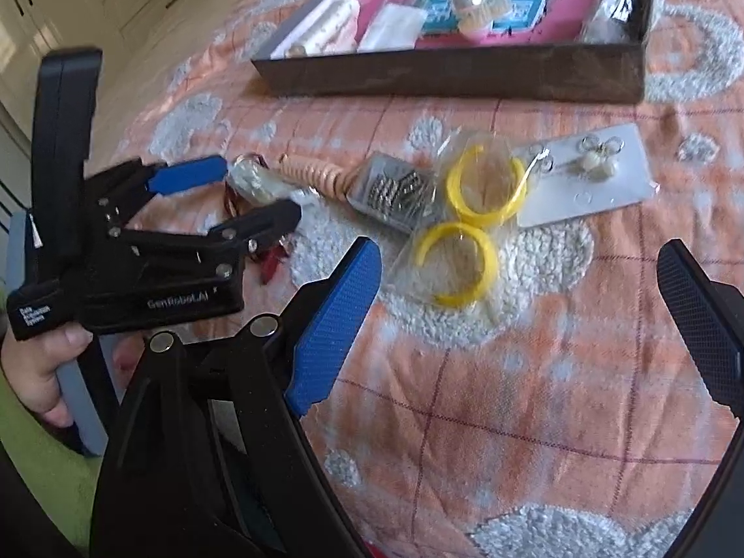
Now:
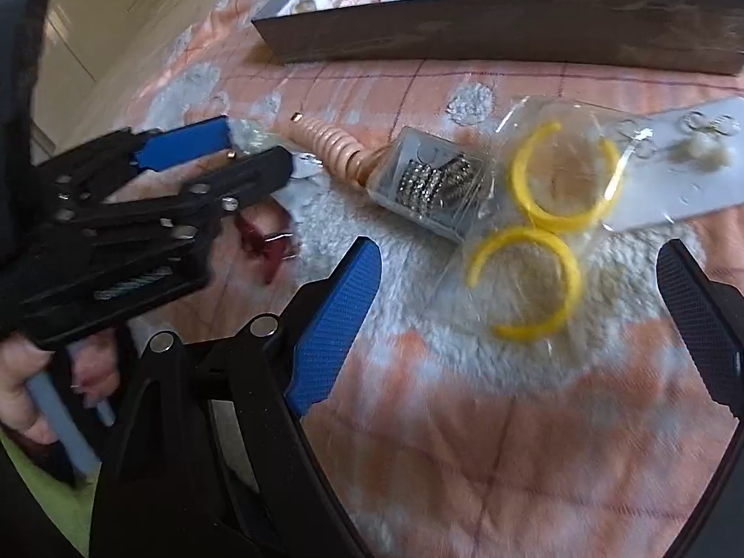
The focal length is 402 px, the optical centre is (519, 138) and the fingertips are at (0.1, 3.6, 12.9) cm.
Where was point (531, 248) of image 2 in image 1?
[461, 237]
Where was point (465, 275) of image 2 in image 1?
[414, 258]
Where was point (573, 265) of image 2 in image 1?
[490, 250]
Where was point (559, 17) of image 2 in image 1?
[493, 64]
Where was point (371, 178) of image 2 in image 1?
[350, 189]
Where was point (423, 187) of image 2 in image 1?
[386, 195]
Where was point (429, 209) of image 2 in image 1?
[390, 210]
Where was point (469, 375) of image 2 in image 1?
[417, 333]
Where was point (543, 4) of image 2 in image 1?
[480, 55]
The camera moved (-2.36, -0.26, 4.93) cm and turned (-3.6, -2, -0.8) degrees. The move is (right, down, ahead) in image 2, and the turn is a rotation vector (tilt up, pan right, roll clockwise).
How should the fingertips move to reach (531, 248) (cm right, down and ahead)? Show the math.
Match in image 1: (461, 237)
Lens distortion: small
Corrected for the turn = (461, 237) rotated by (3.6, 2, 0.8) degrees = (475, 210)
Shift in x = 475 - 531 = -56 px
Pixels from centre = 475 - 519 = -44 px
Depth = (focal length * move right - pixels from centre * move ahead) / shift = (402 * (-2.36) - (-44) * 4.93) / (-56) = (-948.72 - (-216.92)) / (-56) = -731.8 / (-56) = 13.1 cm
Right of the camera = (x - centre x) * depth / focal length = (531 - 519) * 13.1 / 402 = 0.4 cm
Down from the camera = (y - centre y) * depth / focal length = (248 - 138) * 13.1 / 402 = 3.6 cm
Offset = (right, down, depth) - fingertips = (0.4, 3.6, 13.1) - (0.1, 3.6, 12.9) = (0.3, 0.0, 0.2) cm
Would closing now pinch that exact spot? yes
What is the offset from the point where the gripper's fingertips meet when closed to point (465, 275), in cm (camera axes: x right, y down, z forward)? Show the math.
Match in image 1: (414, 258)
Lens distortion: small
Corrected for the turn = (414, 258) rotated by (3.6, 2, 0.8) degrees = (429, 229)
Shift in y = 229 - 275 = -46 px
Pixels from centre = 229 - 138 = 91 px
Depth = (focal length * move down - pixels from centre * move ahead) / shift = (402 * (-0.26) - 91 * 4.93) / (-46) = (-104.52 - 448.63) / (-46) = -553.15 / (-46) = 12.0 cm
Right of the camera ≈ -1.7 cm
Down from the camera ≈ 4.3 cm
Offset = (right, down, depth) - fingertips = (-1.7, 4.3, 12.0) - (0.1, 3.6, 12.9) = (-1.8, 0.7, -0.9) cm
Would closing now pinch that exact spot? yes
